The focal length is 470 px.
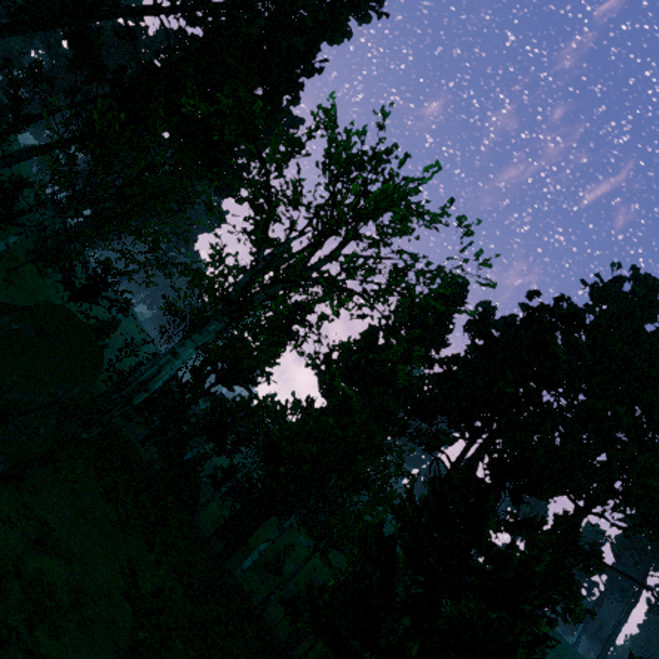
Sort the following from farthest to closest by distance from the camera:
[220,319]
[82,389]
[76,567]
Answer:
[220,319] > [82,389] > [76,567]

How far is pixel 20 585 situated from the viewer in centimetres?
1304

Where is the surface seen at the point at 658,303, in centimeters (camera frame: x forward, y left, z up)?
(5388, -3947, 327)

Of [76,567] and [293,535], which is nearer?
[76,567]

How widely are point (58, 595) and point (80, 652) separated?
1667 mm

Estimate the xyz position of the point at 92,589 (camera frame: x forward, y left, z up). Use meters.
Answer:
(15.87, 7.09, -7.78)

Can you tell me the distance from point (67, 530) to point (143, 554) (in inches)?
122

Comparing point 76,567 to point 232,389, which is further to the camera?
point 232,389

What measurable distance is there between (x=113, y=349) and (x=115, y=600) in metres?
71.7

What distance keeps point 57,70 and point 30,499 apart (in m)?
85.3

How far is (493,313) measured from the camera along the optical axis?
4843 cm

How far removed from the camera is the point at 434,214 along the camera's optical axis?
22409 mm

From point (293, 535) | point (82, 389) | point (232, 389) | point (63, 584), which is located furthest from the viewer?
point (293, 535)

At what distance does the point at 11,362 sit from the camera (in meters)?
16.7

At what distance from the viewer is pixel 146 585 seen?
1784cm

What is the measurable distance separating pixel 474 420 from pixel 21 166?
275ft

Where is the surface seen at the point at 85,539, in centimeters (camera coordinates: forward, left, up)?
(1725, 802, -685)

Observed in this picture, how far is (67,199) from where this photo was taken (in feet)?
212

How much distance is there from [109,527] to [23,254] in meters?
51.6

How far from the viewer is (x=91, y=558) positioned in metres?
16.8

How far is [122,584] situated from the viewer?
17145mm

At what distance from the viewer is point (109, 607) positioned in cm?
1592

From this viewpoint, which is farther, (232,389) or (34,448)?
(232,389)
